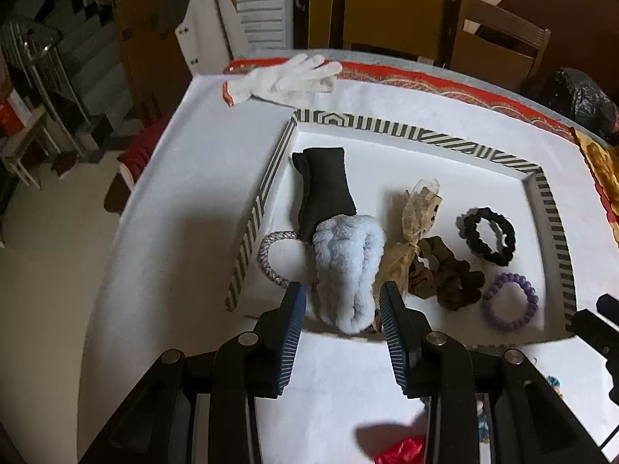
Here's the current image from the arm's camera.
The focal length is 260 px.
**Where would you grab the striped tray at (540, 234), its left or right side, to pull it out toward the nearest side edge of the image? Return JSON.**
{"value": "right"}

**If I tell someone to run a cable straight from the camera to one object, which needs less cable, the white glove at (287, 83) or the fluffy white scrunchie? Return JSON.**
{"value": "the fluffy white scrunchie"}

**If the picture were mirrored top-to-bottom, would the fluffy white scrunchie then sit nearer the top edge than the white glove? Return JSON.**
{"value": "yes"}

